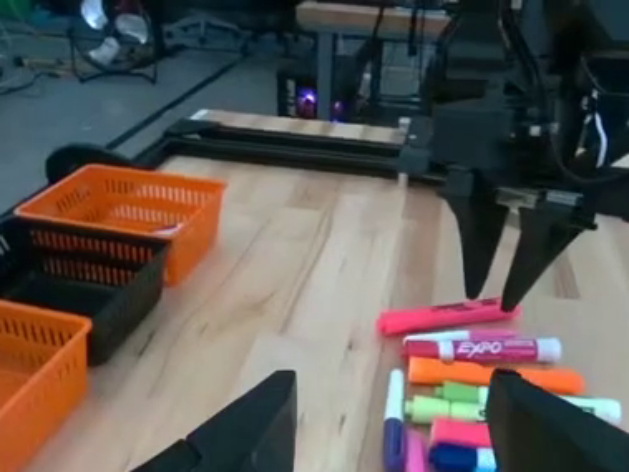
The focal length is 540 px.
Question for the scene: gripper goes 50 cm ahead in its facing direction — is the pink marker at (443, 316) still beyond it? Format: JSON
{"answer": false}
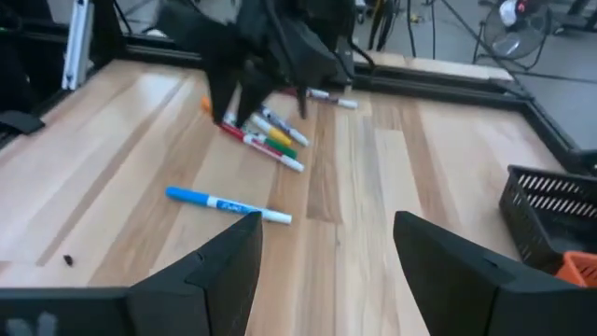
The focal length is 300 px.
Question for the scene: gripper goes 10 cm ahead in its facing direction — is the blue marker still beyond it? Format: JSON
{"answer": true}
